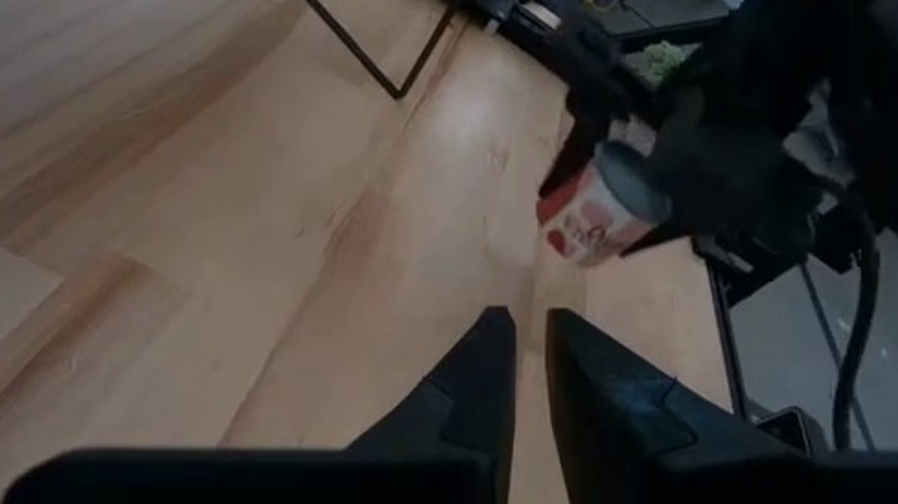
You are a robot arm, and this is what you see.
Am I right that the can at 602,210 is wider than 10 centimetres? no
